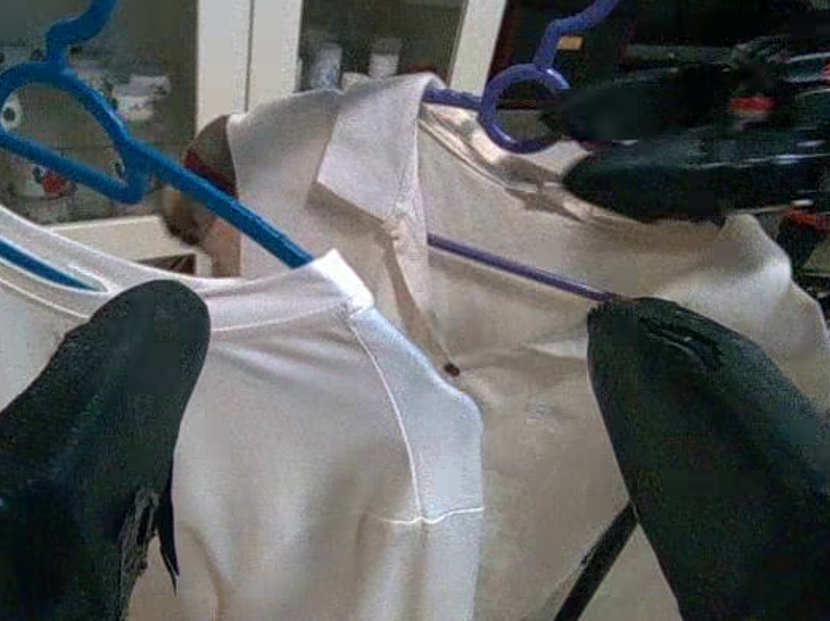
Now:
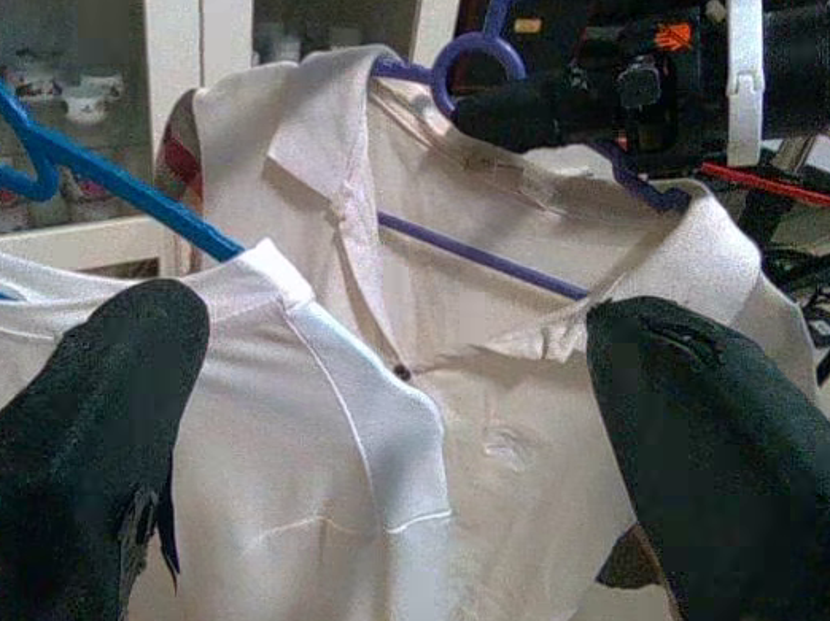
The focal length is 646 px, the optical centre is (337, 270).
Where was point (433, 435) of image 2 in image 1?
[474, 434]
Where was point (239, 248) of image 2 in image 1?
[308, 257]
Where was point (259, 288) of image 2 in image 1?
[327, 293]
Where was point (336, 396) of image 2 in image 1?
[387, 395]
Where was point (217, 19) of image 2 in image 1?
[265, 26]
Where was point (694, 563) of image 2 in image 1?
on the gripper
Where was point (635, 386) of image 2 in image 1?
on the gripper
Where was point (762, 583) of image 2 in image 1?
on the gripper
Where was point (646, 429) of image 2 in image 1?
on the gripper
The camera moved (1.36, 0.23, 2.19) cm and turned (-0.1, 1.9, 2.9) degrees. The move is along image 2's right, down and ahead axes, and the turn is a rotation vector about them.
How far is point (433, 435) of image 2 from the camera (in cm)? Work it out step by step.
Match in image 1: (474, 434)
Lens distortion: small
With the camera's turn undone = (474, 434) rotated by (0.1, -1.9, -2.9) degrees = (460, 425)
Disparity in x = 460 − 433 = 27 px
Pixels from centre = 460 − 337 = 123 px
Depth = (focal length × move right − pixels from centre × move ahead) ÷ disparity = (646 × 1.36 − 123 × 2.19) ÷ 27 = (878.56 − 269.37) ÷ 27 = 609.19 ÷ 27 = 22.6 cm
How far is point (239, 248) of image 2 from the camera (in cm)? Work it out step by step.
Match in image 1: (308, 257)
Lens distortion: small
With the camera's turn undone = (308, 257) rotated by (0.1, -1.9, -2.9) degrees = (286, 258)
Disparity in x = 286 − 239 = 47 px
Pixels from centre = 286 − 337 = -51 px
Depth = (focal length × move right − pixels from centre × move ahead) ÷ disparity = (646 × 1.36 − (-51) × 2.19) ÷ 47 = (878.56 − (-111.69)) ÷ 47 = 990.25 ÷ 47 = 21.1 cm
